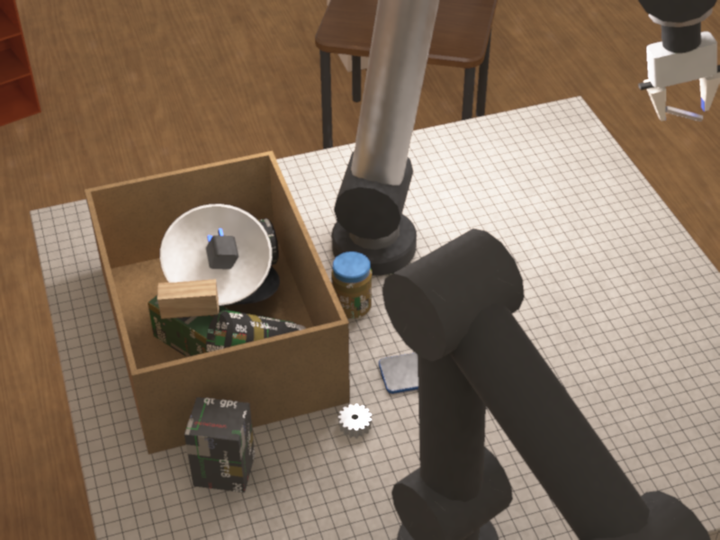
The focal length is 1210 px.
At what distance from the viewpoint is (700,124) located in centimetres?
359.9

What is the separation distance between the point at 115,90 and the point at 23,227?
65.2 cm

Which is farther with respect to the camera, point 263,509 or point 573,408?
point 263,509

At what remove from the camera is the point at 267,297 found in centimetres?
184.8

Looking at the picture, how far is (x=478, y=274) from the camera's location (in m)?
1.23

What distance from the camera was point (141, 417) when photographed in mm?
1652

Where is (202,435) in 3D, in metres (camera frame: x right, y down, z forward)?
(-0.206, 0.217, 1.588)

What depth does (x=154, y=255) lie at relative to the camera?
1.99m

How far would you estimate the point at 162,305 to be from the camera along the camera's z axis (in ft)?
5.67

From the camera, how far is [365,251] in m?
1.96

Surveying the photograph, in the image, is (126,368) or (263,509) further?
(126,368)

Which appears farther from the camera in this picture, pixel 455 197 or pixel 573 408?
pixel 455 197

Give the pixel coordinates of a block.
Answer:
(188, 299)

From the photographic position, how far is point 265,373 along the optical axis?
1.67 metres

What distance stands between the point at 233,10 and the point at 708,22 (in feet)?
5.19

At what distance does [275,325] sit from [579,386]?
1.508ft

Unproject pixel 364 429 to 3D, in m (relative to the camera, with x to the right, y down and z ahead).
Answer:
(0.006, 0.228, 1.728)

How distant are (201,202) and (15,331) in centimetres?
124.6

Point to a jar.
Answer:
(353,283)
